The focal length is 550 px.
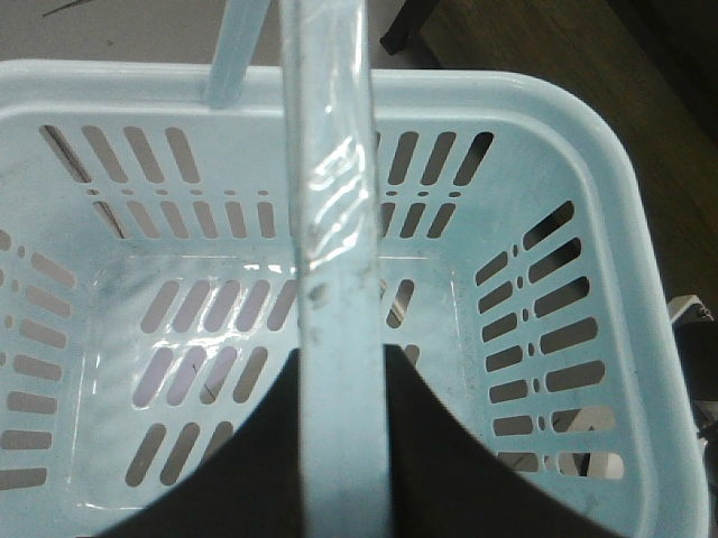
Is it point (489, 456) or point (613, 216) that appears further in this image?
point (613, 216)

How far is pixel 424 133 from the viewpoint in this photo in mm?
236

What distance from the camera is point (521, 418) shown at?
0.945 ft

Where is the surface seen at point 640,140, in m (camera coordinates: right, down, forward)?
(0.543, -0.193, 1.027)

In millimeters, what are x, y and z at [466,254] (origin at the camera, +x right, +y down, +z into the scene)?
(71, 6, 321)

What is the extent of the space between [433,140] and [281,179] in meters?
0.076

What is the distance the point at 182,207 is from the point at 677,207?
103.4 cm

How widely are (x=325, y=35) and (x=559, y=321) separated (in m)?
0.192

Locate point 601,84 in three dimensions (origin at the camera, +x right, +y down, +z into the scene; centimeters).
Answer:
(47.3, -29.6, 102.6)

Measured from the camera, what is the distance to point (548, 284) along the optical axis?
0.255m

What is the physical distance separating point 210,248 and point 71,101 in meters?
0.133

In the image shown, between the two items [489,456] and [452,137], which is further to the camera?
[452,137]

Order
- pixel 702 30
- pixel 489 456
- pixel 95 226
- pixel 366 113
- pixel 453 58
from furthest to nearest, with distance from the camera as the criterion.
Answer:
pixel 453 58, pixel 702 30, pixel 95 226, pixel 366 113, pixel 489 456

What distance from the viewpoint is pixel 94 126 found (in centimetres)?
22.4

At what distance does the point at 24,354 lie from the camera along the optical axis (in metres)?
0.272

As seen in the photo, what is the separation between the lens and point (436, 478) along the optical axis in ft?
0.230

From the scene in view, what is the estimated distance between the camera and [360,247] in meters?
0.094

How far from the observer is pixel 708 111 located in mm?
898

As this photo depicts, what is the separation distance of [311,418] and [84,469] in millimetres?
259

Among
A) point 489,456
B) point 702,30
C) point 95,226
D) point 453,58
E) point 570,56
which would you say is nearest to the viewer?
point 489,456

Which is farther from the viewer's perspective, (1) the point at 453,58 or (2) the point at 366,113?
(1) the point at 453,58

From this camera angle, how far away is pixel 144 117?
21.7 cm

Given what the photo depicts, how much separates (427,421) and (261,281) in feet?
0.840
